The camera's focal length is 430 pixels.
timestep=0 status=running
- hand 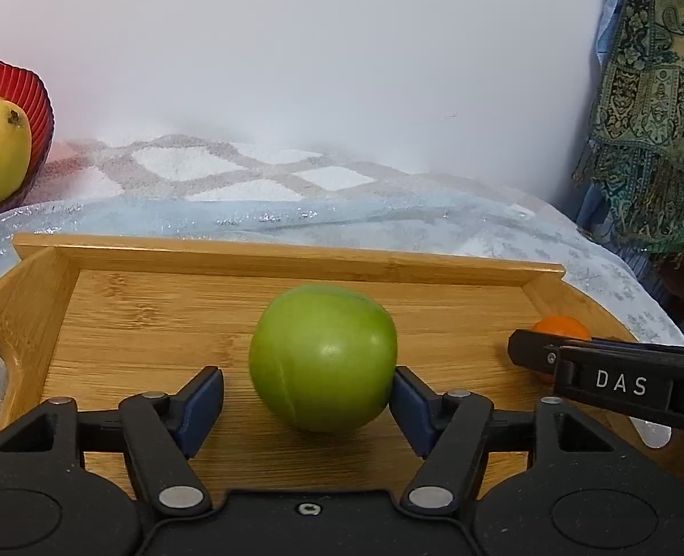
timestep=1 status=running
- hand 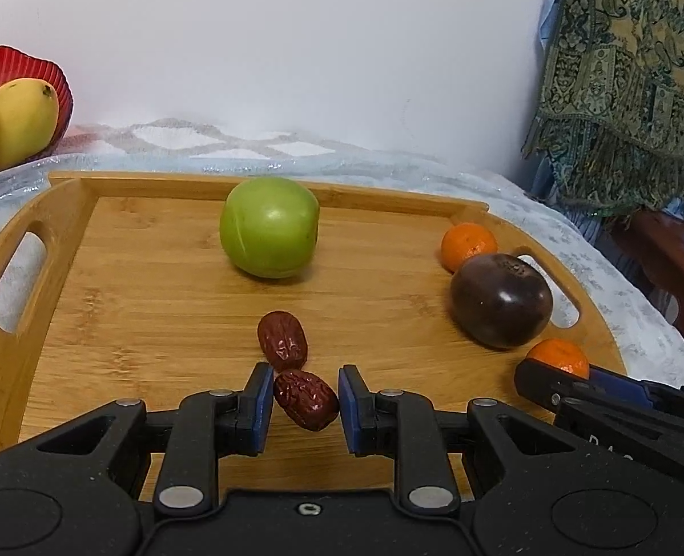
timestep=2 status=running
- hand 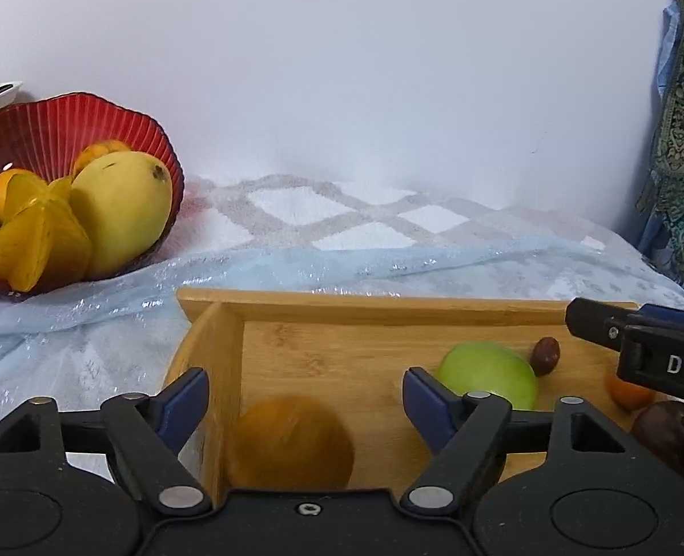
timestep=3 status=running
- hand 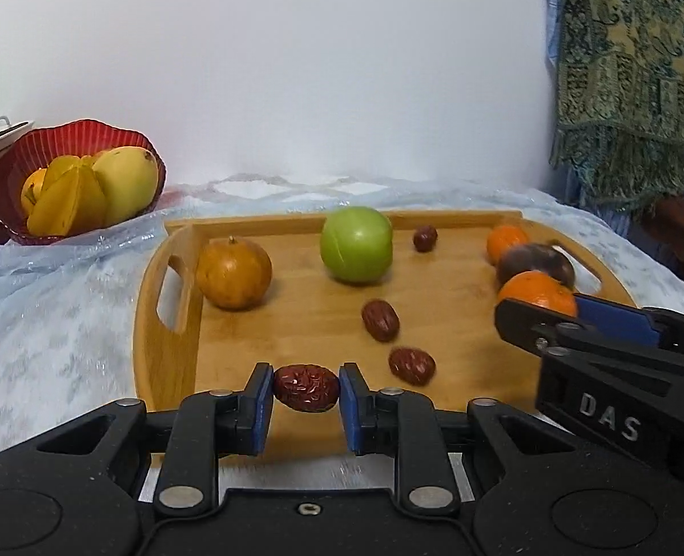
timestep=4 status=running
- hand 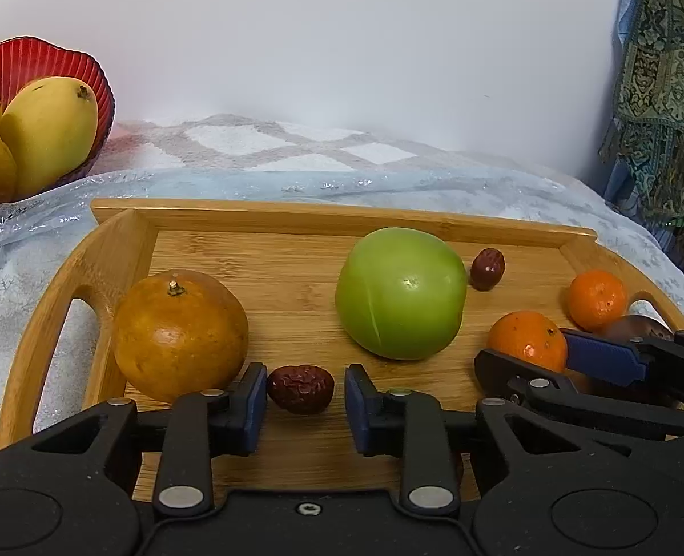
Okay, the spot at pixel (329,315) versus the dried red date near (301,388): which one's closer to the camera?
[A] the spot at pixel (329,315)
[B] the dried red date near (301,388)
B
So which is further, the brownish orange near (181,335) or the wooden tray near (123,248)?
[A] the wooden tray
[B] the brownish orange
A
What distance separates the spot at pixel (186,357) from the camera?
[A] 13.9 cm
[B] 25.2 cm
A
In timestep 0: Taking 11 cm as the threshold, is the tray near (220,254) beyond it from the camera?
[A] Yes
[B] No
A
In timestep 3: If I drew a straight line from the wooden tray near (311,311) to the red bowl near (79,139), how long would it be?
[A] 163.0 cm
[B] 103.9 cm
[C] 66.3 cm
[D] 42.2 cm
D
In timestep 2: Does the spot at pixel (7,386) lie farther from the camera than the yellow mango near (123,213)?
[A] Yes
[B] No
B
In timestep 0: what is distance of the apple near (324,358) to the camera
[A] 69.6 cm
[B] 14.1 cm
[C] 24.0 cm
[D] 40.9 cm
B
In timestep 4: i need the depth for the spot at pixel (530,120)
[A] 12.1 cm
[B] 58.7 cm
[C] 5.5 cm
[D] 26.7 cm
B
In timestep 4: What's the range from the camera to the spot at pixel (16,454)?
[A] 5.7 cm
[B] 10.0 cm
A
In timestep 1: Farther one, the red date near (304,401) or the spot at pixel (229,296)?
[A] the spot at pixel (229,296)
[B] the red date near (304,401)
A
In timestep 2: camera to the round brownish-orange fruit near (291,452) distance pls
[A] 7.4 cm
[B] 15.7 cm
B
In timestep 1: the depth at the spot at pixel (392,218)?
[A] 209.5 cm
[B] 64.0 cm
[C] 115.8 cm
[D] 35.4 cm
D
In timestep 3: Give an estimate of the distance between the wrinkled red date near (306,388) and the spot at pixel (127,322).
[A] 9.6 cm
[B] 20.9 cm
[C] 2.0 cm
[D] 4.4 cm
B
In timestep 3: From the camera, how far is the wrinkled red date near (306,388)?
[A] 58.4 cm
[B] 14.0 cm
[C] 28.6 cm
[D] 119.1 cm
B
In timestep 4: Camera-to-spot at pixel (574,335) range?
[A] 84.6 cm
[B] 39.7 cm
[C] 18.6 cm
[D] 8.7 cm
C
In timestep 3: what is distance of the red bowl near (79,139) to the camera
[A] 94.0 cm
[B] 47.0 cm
B
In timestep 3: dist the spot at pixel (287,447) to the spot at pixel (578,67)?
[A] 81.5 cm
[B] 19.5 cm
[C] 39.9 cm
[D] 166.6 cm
A
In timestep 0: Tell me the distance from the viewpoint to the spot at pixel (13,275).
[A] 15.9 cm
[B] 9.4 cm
A
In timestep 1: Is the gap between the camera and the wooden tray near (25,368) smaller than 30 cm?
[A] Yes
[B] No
A
